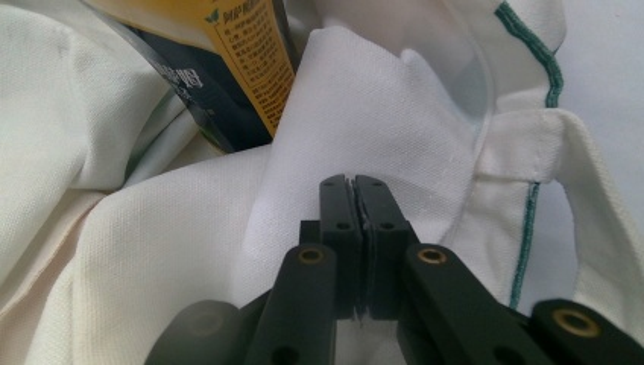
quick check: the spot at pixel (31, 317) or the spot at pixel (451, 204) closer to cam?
Should be the spot at pixel (451, 204).
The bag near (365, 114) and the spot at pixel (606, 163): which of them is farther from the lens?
The spot at pixel (606, 163) lies farther out.
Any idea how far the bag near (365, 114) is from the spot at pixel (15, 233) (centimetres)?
That's roughly 14.7 cm.
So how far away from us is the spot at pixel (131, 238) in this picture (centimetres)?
11.3 cm, roughly.
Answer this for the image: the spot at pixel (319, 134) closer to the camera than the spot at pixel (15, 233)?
Yes.
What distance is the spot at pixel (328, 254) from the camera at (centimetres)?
That's 6.9 cm.
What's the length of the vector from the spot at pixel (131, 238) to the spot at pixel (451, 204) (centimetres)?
~10.8 cm
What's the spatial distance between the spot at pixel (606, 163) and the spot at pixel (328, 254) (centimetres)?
Roughly 16.0 cm in a straight line.
